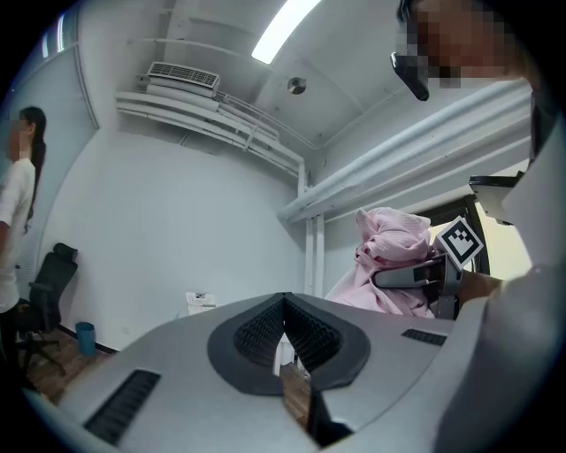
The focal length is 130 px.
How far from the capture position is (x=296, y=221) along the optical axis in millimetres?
1954

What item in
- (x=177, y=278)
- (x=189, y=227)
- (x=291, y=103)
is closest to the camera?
(x=177, y=278)

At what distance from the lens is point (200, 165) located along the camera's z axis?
1.471m

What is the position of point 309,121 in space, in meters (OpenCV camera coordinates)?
(0.408, -1.622, 1.716)

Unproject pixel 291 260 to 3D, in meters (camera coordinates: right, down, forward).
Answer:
(0.114, 0.477, 1.863)

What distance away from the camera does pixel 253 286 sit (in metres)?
1.476

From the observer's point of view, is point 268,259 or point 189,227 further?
point 268,259

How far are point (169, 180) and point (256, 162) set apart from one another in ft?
4.132

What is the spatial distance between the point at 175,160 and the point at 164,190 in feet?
1.457

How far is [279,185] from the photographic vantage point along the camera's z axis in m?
2.106

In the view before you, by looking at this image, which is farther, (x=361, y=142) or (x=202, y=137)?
(x=202, y=137)

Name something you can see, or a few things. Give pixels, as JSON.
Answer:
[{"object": "pink garment", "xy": [390, 244]}]

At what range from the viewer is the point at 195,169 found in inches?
55.93

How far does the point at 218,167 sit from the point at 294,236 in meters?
1.452

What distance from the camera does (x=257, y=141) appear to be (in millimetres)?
1657

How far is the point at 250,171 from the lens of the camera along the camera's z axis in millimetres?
1876

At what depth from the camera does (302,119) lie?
1.704 m

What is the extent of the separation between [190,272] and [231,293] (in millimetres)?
481
